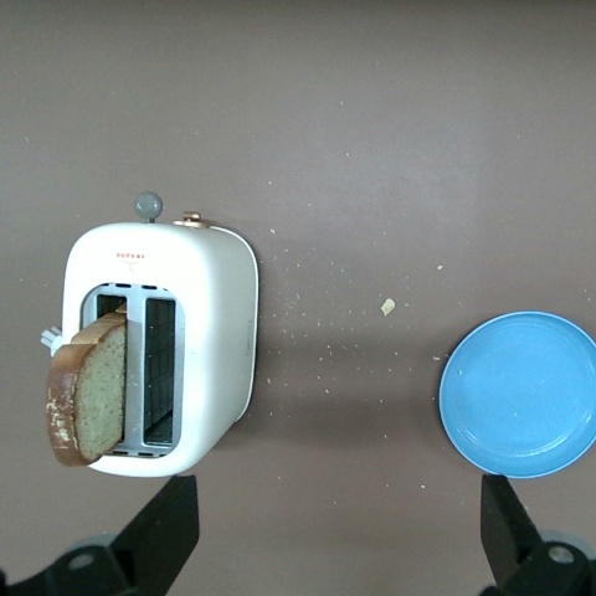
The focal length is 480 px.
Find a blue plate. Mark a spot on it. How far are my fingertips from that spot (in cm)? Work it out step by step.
Where the fingertips would meet: at (341, 485), depth: about 16.4 cm
Blue plate: at (525, 379), depth: about 56.4 cm
Ahead = object depth - fingertip depth = 56.4 - 16.4 = 40.0 cm
Right of the fingertips: about 19.2 cm
Down from the fingertips: about 2.7 cm
Straight-line distance = sqrt(ahead^2 + right^2 + down^2) = sqrt(40.0^2 + 19.2^2 + 2.7^2) = 44.5 cm
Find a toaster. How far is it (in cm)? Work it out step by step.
Location: (181, 276)
Edge pixels: (143, 476), (155, 195)
Size in pixels = sqrt((155 - 143)^2 + (476 - 195)^2) = 281 px
Actual size: about 24.2 cm
Depth = focal length * actual size / size in pixels = 480 * 24.2 / 281 = 41.3 cm
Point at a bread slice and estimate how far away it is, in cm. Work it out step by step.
Location: (87, 366)
Edge pixels: (84, 465), (87, 327)
Size in pixels = sqrt((87 - 84)^2 + (465 - 327)^2) = 138 px
Actual size: about 10.3 cm
Depth = focal length * actual size / size in pixels = 480 * 10.3 / 138 = 35.8 cm
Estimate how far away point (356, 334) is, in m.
0.565
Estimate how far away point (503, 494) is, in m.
0.132
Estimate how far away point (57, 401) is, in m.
0.331
